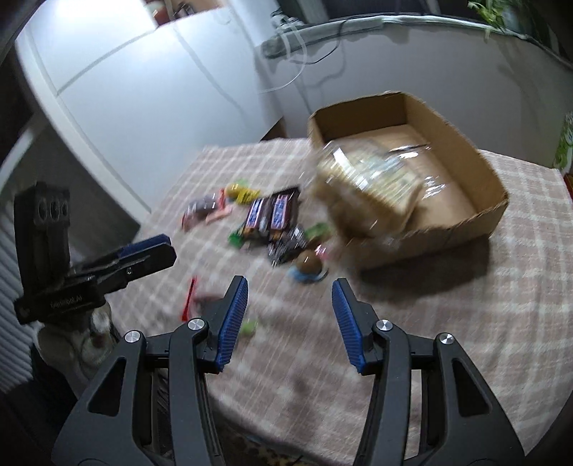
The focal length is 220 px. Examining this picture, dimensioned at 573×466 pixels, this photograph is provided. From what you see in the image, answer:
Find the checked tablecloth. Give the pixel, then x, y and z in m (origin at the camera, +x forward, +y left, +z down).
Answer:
(466, 305), at (0.134, -0.152, 0.067)

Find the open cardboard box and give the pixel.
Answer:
(484,186)

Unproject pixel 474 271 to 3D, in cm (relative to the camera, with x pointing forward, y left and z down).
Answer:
(14.7, -17.3, 4.1)

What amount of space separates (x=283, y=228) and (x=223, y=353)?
0.18 meters

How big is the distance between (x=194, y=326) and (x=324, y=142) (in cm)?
32.9

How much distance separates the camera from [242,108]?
62.4 cm

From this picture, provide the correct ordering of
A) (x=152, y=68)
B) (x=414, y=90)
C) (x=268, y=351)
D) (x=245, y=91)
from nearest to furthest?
(x=268, y=351)
(x=152, y=68)
(x=414, y=90)
(x=245, y=91)

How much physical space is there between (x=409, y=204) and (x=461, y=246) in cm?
9.9

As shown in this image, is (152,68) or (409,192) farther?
(152,68)

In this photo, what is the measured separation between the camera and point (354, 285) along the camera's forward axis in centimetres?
19.1

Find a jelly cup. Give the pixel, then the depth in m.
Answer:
(308, 267), 0.206 m

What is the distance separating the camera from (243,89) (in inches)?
23.81

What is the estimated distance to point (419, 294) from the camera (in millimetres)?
160

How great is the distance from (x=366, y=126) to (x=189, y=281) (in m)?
0.35

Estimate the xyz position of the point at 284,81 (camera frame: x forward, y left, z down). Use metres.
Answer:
(0.661, 0.013, -0.514)

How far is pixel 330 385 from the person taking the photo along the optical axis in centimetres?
14.0

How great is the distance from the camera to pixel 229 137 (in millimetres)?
610

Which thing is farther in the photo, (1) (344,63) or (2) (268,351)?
(1) (344,63)

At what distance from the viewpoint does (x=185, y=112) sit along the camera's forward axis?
1.536 feet

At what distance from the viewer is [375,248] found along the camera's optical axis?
0.15 metres
